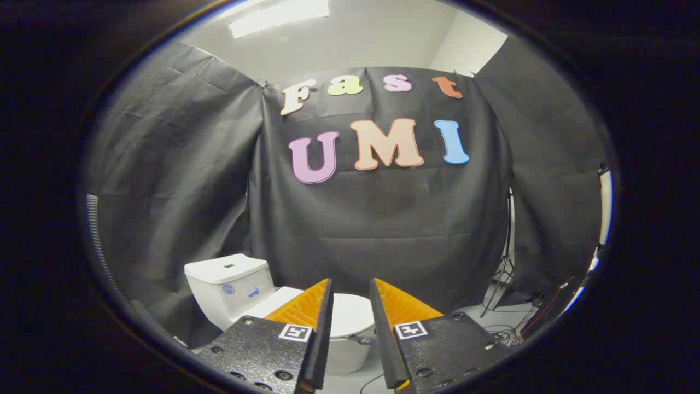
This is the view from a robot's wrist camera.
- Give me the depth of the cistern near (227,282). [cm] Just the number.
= 36.0
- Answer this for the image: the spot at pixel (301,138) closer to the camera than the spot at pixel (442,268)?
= no
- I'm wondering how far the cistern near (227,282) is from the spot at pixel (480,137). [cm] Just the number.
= 135.0
